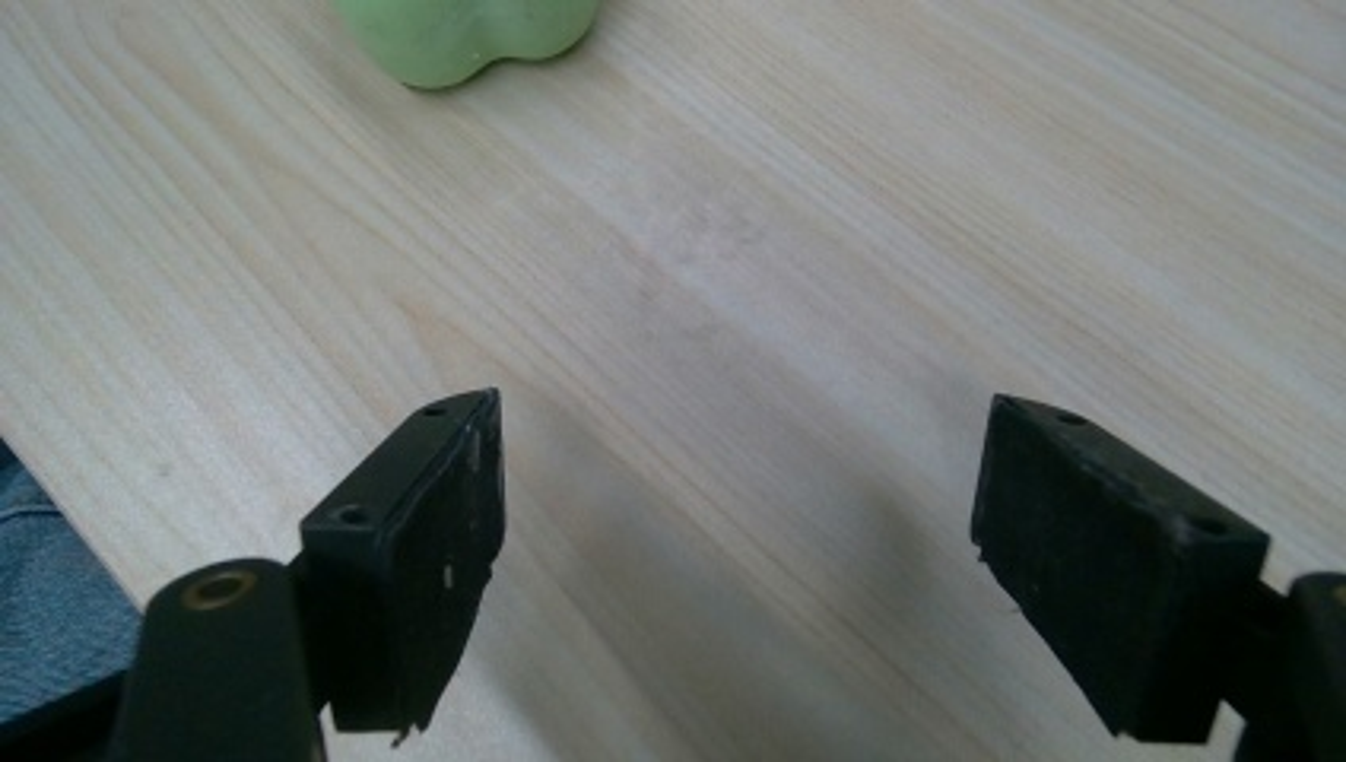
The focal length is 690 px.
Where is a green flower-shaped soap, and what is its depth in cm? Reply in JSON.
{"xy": [468, 33], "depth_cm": 13.1}
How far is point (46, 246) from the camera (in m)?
0.14
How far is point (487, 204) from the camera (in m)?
0.14
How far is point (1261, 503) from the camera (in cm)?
11.9
